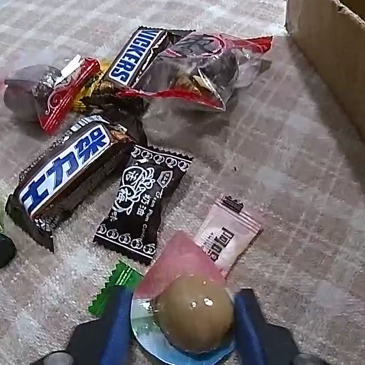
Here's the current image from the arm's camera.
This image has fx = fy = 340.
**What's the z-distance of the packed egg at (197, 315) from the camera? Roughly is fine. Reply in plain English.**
The depth of the packed egg at (197, 315) is 10 centimeters.

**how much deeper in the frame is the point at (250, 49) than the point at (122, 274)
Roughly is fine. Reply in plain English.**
The range offset of the point at (250, 49) beyond the point at (122, 274) is 5 centimeters.

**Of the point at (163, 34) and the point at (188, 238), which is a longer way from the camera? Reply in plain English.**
Between the point at (163, 34) and the point at (188, 238), the one lying at greater depth is the point at (163, 34).

